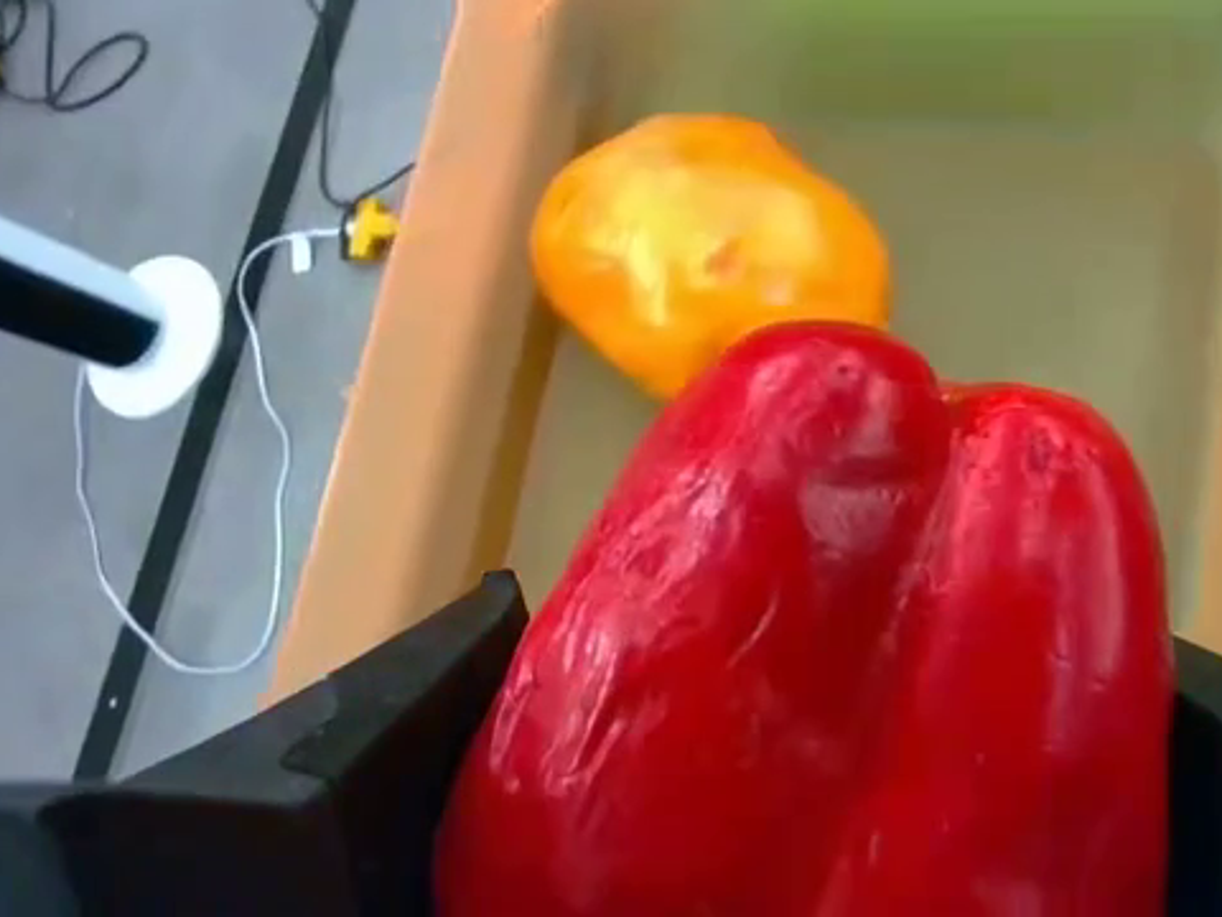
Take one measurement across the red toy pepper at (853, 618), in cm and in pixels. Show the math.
Actual size: about 5.6 cm
Edge pixels: (535, 618), (1164, 618)
Size in the image = 1164 - 535 = 629 px
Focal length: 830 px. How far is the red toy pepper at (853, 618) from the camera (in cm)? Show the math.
Depth = focal length * actual size / size in the image = 830 * 5.6 / 629 = 7.4 cm
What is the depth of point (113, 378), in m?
1.460
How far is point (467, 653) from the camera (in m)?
0.083
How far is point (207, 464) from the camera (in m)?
1.372
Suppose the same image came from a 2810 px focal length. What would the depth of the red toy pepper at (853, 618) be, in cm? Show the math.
Depth = focal length * actual size / size in the image = 2810 * 5.6 / 629 = 25.0 cm
